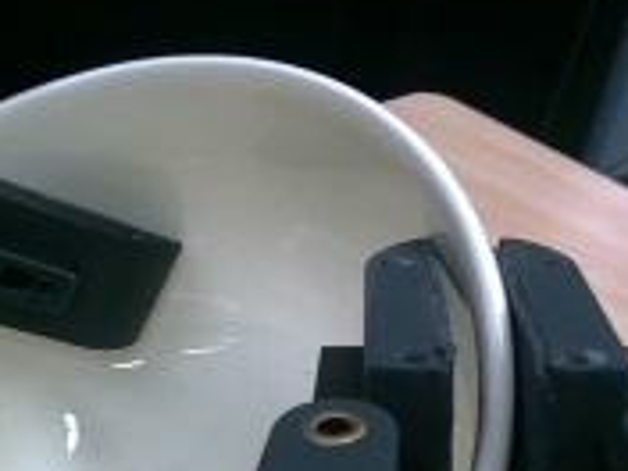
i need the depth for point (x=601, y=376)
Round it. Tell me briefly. Somewhere near 3 in.
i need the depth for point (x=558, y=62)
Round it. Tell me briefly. Somewhere near 55 in.
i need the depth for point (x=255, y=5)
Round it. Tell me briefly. Somewhere near 52 in.
